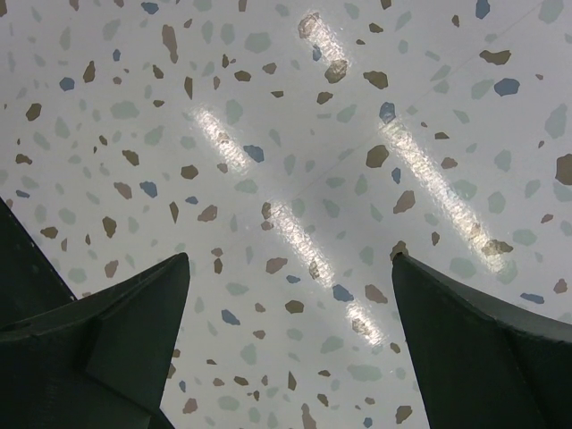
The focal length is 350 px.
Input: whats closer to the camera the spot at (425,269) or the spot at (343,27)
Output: the spot at (425,269)
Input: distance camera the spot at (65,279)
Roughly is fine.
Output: 34 cm
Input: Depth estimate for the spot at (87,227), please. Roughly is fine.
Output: 33 cm
